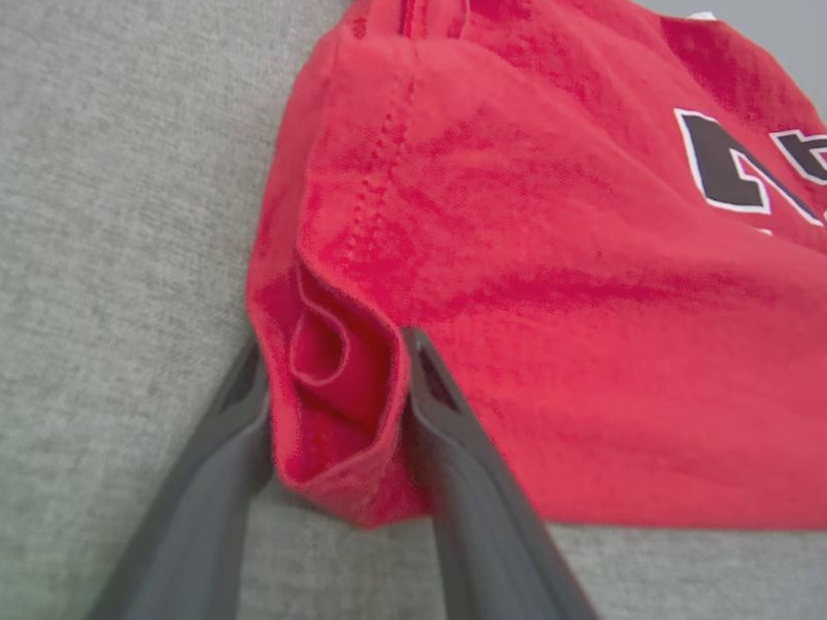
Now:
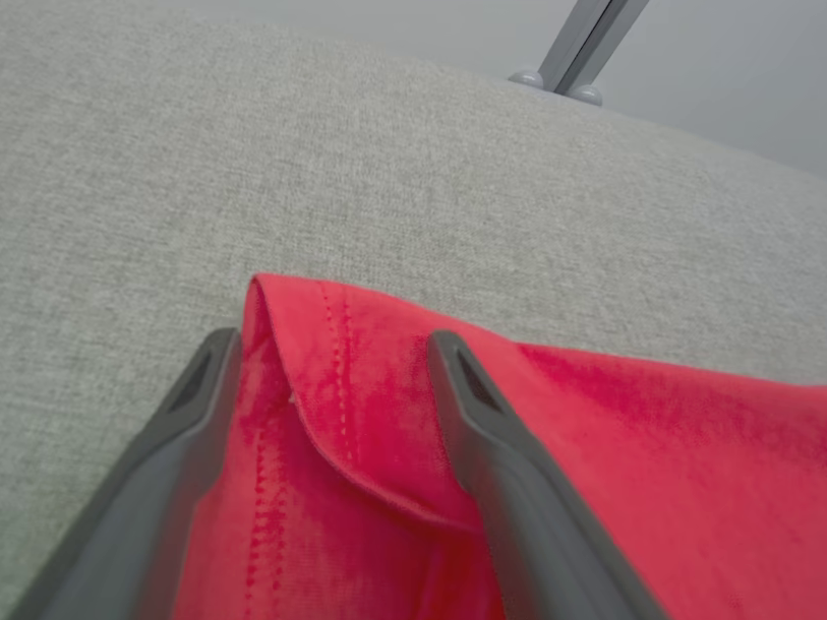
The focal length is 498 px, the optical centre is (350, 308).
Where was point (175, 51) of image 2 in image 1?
out of view
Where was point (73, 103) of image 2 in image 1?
out of view
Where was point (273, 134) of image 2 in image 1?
out of view
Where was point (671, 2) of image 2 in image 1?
out of view
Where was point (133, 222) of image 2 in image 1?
out of view
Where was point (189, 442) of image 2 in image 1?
on the gripper
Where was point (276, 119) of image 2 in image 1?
out of view
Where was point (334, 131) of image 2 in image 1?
out of view
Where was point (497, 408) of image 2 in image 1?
on the gripper
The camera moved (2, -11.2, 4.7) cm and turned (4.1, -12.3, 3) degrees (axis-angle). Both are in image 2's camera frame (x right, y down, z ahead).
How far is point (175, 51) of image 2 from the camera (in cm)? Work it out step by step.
Match in image 1: out of view, so can't triangulate
Depth by eye: about 19.1 cm
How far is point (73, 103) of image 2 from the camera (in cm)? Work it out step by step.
Match in image 1: out of view, so can't triangulate
Depth by eye: about 15.9 cm
